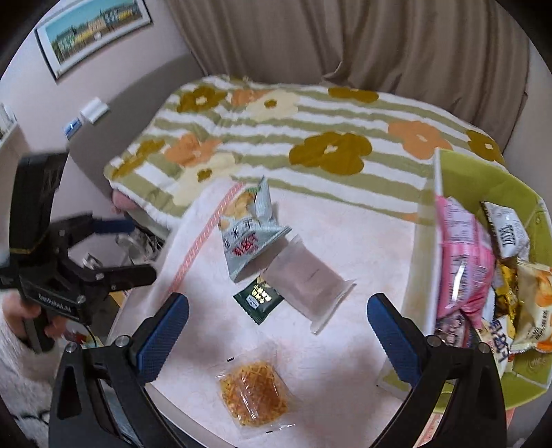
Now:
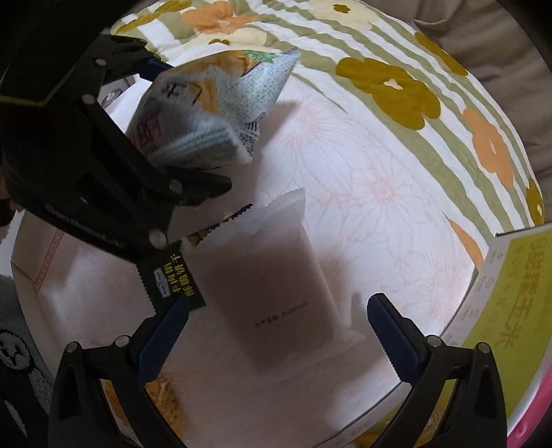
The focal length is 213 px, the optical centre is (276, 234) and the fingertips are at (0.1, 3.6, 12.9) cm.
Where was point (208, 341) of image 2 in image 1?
[286, 322]
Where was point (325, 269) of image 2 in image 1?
[325, 263]
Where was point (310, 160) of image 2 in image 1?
[297, 224]
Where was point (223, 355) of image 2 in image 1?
[297, 326]
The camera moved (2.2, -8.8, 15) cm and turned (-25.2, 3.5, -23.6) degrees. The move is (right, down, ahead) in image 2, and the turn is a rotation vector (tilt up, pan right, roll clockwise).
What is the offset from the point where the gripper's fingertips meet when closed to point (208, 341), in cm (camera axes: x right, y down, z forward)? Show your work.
In image 1: (286, 322)
Lens distortion: significant, but it mostly cancels in the depth
With the camera's turn undone = (286, 322) rotated by (25.2, -3.5, 23.6) degrees = (258, 221)
Shift in y = 221 - 341 = -120 px
Pixels from centre = 221 - 234 = -13 px
Depth = (focal length * move down - pixels from centre * move ahead) / shift = (213 * (-8.8) - (-13) * 15) / (-120) = (-1874.4 - (-195)) / (-120) = -1679.4 / (-120) = 14.0 cm
Right of the camera: about -5.1 cm
Down from the camera: about 8.1 cm
Offset = (right, down, depth) - fingertips = (-5.1, 8.1, 14.0) - (0.1, 3.6, 12.9) = (-5.2, 4.5, 1.1) cm
Would closing now pinch that exact spot? no
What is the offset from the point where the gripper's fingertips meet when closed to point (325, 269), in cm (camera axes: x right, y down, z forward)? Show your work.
In image 1: (325, 263)
Lens distortion: small
With the camera's turn undone = (325, 263) rotated by (25.2, -3.5, 23.6) degrees = (316, 185)
Shift in y = 185 - 269 = -84 px
Pixels from centre = 185 - 234 = -49 px
Depth = (focal length * move down - pixels from centre * move ahead) / shift = (213 * (-8.8) - (-49) * 15) / (-84) = (-1874.4 - (-735)) / (-84) = -1139.4 / (-84) = 13.6 cm
Right of the camera = (x - centre x) * depth / focal length = (325 - 276) * 13.6 / 213 = 3.1 cm
Down from the camera = (y - centre y) * depth / focal length = (269 - 234) * 13.6 / 213 = 2.2 cm
Offset = (right, down, depth) - fingertips = (3.1, 2.2, 13.6) - (0.1, 3.6, 12.9) = (3.0, -1.4, 0.7) cm
Would closing now pinch that exact spot? maybe
